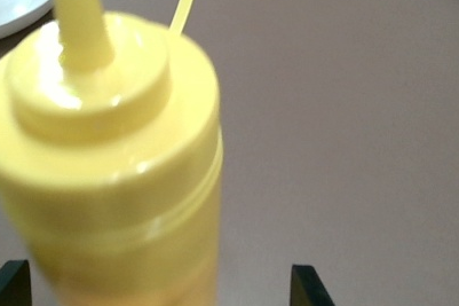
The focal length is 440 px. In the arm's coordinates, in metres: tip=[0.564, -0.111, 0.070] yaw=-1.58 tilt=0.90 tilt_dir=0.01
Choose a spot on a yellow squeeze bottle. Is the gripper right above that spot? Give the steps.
Yellow squeeze bottle: at (93, 123)
Spot straight below the gripper: (164, 274)
Offset right in the picture ≈ -0.006 m
Offset up in the picture ≈ -0.011 m (as if seen from straight overhead; perspective puts the point's pixel above the landing spot)
Picture right, in the arm's axes = (cos(yaw), sin(yaw)) = (cos(-1.58), sin(-1.58)) = (-0.009, -1.000)
Picture up, in the arm's axes = (-sin(yaw), cos(yaw)) = (1.000, -0.009)
Move = offset right × picture right + offset up × picture up = -0.006 × (-0.009, -1.000) + (-0.011) × (1.000, -0.009) = (-0.011, 0.006) m
New position = tip + move = (0.564, -0.111) + (-0.011, 0.006) = (0.553, -0.105) m
Distance to move = √((-0.011)² + 0.006²) = 0.013 m
Lined up (within 0.02 m)? 0.013 < 0.02, so yes
